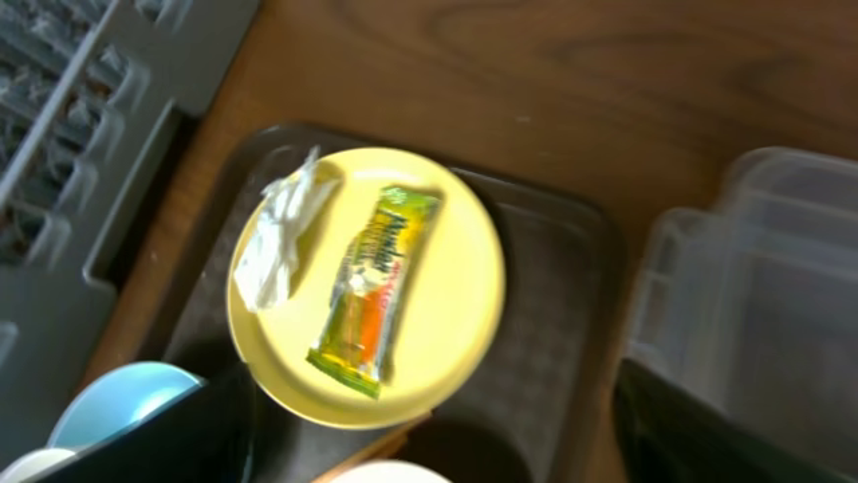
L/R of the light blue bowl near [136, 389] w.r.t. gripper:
Left.
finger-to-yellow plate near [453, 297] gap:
195 millimetres.
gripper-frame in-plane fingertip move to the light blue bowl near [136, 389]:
187 millimetres to the left / 132 millimetres down.
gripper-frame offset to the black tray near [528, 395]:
64 millimetres to the right / 130 millimetres down / 135 millimetres forward.
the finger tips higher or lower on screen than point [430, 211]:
Lower.
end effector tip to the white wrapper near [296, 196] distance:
220 millimetres.
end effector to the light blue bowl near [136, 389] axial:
139 millimetres.
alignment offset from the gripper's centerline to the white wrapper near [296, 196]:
86 millimetres to the left / 22 millimetres down.
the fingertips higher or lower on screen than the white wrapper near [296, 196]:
Lower.
